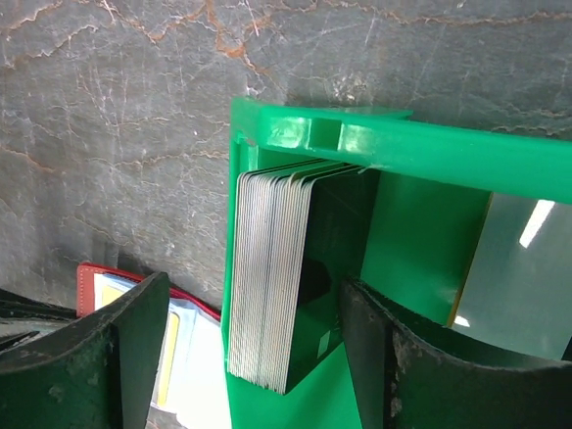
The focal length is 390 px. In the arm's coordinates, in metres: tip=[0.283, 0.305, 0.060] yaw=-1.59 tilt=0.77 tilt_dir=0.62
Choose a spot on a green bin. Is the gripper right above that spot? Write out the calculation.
Green bin: at (405, 147)
Where the gripper would land: (300, 247)
Offset right in the image ≈ 0.058 m
Offset up in the image ≈ 0.055 m
Image right, in the arm's axes = (cos(yaw), sin(yaw)) = (cos(-1.59), sin(-1.59)) = (-0.019, -1.000)
Image up, in the arm's axes = (-sin(yaw), cos(yaw)) = (1.000, -0.019)
Move = offset right × image right + offset up × image up = 0.058 × (-0.019, -1.000) + 0.055 × (1.000, -0.019) = (0.054, -0.059) m
New position = tip + move = (0.283, 0.305) + (0.054, -0.059) = (0.337, 0.246) m
Length of the move = √(0.054² + (-0.059)²) = 0.080 m
Lined up (within 0.02 m)? 0.080 ≥ 0.02, so no
